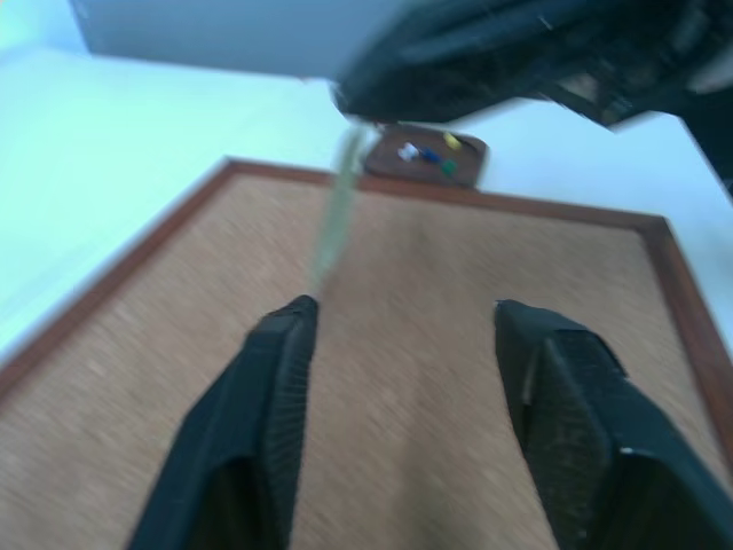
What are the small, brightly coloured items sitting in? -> A shallow dark brown tray
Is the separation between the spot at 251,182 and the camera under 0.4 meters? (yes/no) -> Yes.
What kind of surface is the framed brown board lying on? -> A pale, whitish surface
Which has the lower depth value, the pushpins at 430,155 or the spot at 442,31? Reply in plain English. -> That's the spot at 442,31.
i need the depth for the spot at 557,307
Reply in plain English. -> Estimated at 0.216 meters.
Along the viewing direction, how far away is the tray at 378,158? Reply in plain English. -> Looks like 0.338 meters.
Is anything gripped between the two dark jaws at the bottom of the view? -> No, the jaws are open and the gap between them is empty.
